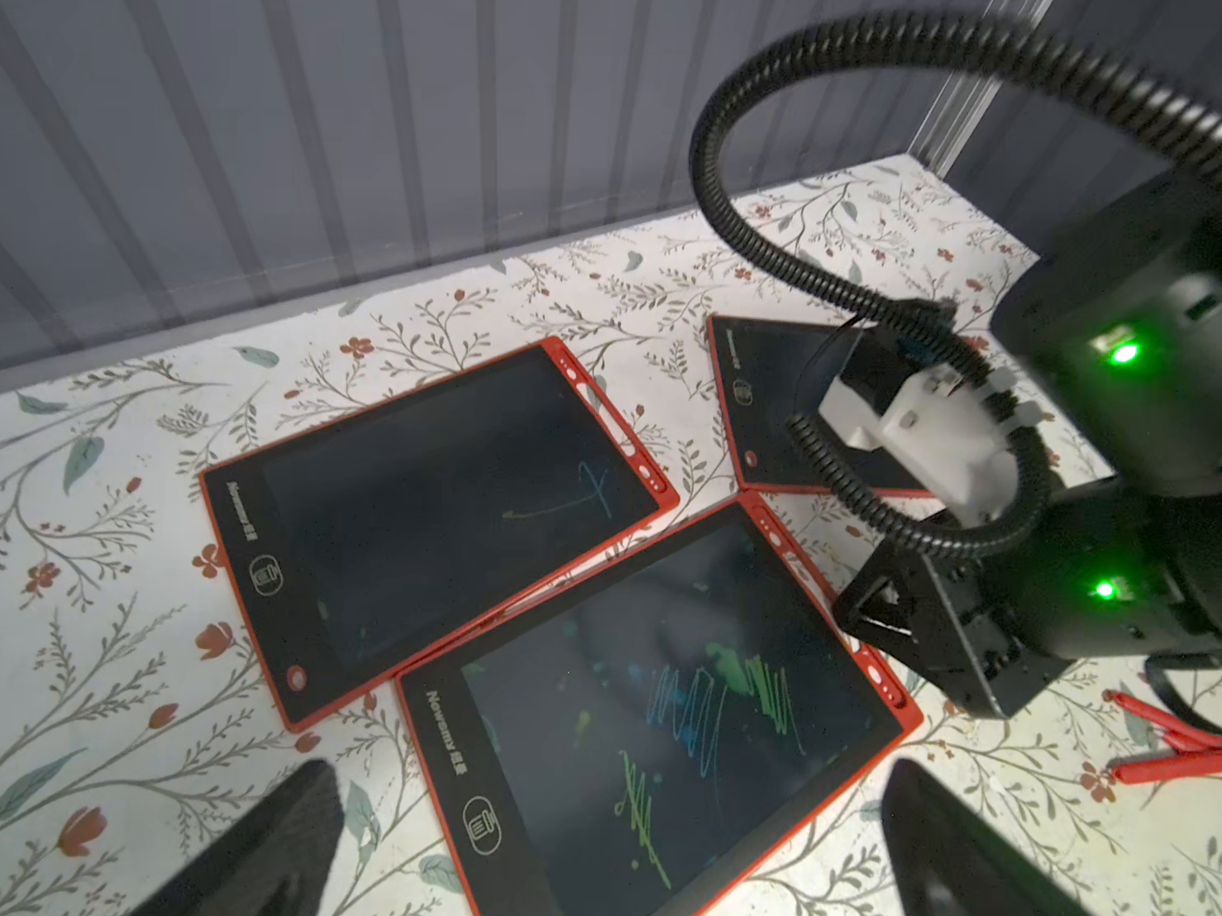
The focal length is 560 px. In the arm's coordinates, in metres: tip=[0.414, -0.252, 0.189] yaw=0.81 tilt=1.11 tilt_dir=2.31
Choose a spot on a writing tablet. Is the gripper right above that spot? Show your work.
Writing tablet: at (765, 353)
Spot straight below the gripper: (556, 856)
Gap right in the image ≈ 0.137 m
Gap up in the image ≈ 0.285 m
Image right, in the arm's axes = (cos(yaw), sin(yaw)) = (cos(0.81), sin(0.81)) = (0.689, 0.724)
Image up, in the arm's axes = (-sin(yaw), cos(yaw)) = (-0.724, 0.689)
Move = gap right × image right + gap up × image up = 0.137 × (0.689, 0.724) + 0.285 × (-0.724, 0.689) = (-0.112, 0.296) m
Target = tip + move = (0.414, -0.252) + (-0.112, 0.296) = (0.302, 0.044) m
Length of the move = √((-0.112)² + 0.296²) = 0.316 m
Lined up (within 0.02 m)? 0.316 ≥ 0.02, so no
